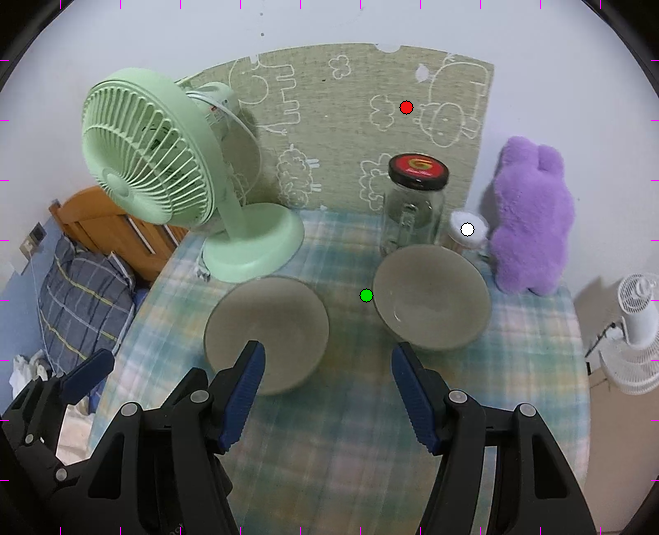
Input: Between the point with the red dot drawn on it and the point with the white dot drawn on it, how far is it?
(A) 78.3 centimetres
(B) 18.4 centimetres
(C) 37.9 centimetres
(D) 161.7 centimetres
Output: (B) 18.4 centimetres
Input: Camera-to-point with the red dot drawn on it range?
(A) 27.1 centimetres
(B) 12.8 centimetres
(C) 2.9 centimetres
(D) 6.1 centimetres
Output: (A) 27.1 centimetres
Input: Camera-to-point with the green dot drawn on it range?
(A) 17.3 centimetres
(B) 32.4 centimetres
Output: (B) 32.4 centimetres
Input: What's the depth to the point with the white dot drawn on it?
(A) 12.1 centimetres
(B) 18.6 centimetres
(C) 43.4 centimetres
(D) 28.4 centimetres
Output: (D) 28.4 centimetres
